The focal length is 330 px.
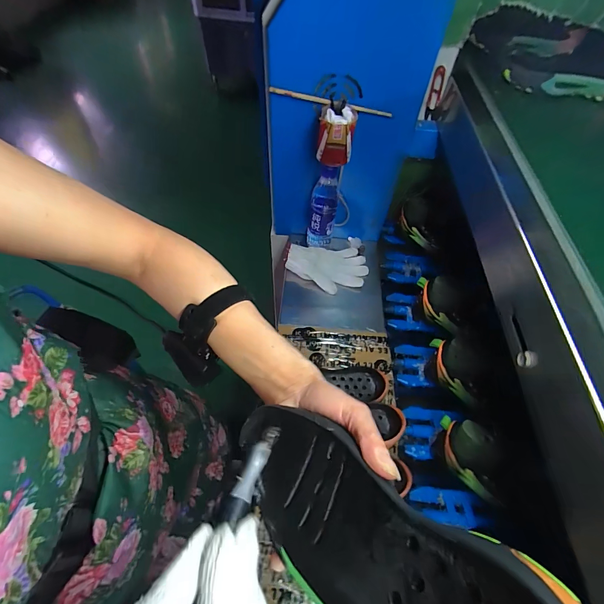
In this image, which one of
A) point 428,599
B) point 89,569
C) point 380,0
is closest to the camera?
point 428,599

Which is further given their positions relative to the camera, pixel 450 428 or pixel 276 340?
pixel 450 428

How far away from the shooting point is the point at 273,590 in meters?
0.469

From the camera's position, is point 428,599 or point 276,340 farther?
point 276,340

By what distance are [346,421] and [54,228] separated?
0.250m

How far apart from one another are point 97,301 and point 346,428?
817 millimetres

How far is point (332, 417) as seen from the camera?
0.257 m

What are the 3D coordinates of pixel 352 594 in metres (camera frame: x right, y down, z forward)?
(0.030, 0.176, 0.196)

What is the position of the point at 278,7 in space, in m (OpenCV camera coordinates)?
(-0.037, -0.461, 0.512)

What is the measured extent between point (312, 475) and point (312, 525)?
32 millimetres

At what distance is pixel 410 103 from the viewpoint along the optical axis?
23.23 inches

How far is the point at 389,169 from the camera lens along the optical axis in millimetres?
716

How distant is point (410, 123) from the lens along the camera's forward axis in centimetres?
61.8

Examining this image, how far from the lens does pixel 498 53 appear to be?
639 mm

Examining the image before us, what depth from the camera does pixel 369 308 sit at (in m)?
1.078

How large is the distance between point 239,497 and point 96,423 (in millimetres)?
188

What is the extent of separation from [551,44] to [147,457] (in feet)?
3.100

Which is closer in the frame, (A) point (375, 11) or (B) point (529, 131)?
(A) point (375, 11)

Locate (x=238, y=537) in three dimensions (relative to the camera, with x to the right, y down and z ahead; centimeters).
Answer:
(-3.9, 14.6, 20.2)

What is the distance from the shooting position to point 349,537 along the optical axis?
0.217m

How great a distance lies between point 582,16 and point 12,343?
2.723 ft

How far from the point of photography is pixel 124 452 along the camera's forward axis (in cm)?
32.6

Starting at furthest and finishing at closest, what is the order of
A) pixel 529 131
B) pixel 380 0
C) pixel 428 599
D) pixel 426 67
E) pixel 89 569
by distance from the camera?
1. pixel 529 131
2. pixel 426 67
3. pixel 380 0
4. pixel 89 569
5. pixel 428 599
